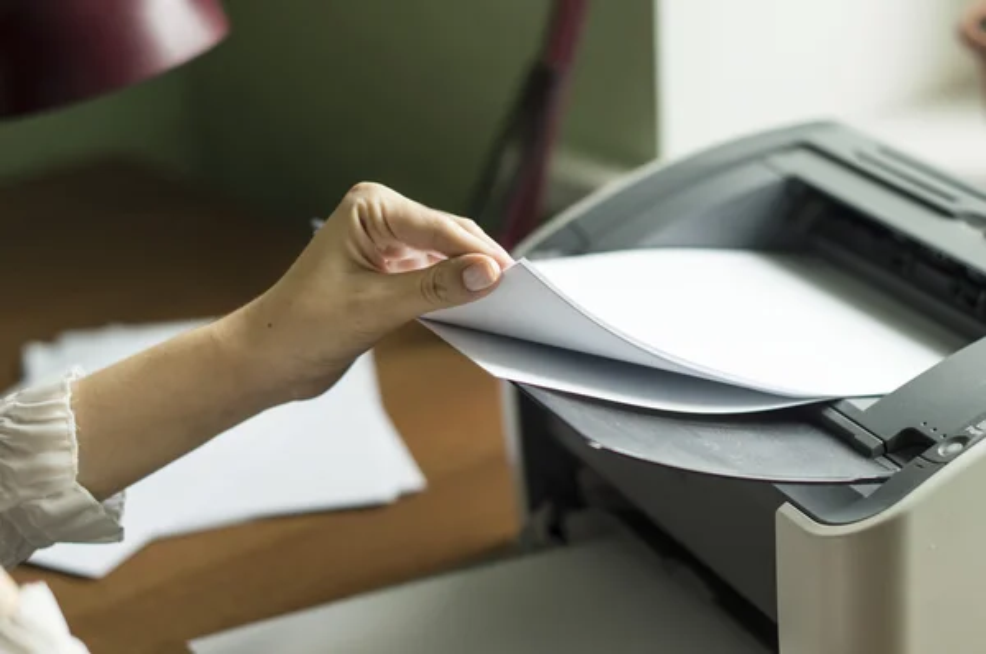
Q1. Quick one: depth of the printer output tray @ (717, 441)?
[A] 59.2 centimetres [B] 102.6 centimetres [C] 177.8 centimetres [D] 308.3 centimetres
A1. [B]

Q2. I want to know how far the surface at (36, 10) is from the camera.
[A] 384.9 centimetres [B] 120.0 centimetres [C] 689.5 centimetres [D] 214.9 centimetres
A2. [B]

Q3. How far away from the viewer does the surface at (278, 370) sit?
[A] 42.2 centimetres [B] 113.3 centimetres [C] 69.1 centimetres [D] 25.7 centimetres
A3. [B]

Q4. From where this photo was taken, how far away is the surface at (883, 406)?
[A] 47.8 centimetres [B] 230.2 centimetres [C] 104.9 centimetres [D] 504.9 centimetres
A4. [C]

Q5. How far away from the viewer does the surface at (654, 352) sit?
[A] 224.5 centimetres [B] 485.5 centimetres [C] 103.8 centimetres [D] 48.0 centimetres
A5. [C]

